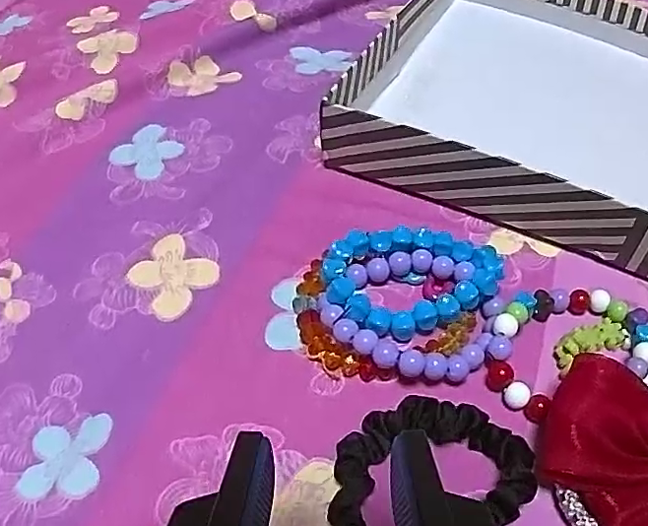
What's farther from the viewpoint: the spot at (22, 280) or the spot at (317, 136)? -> the spot at (317, 136)
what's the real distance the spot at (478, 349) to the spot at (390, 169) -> 9.9 centimeters
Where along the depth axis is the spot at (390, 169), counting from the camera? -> 27.7 centimeters
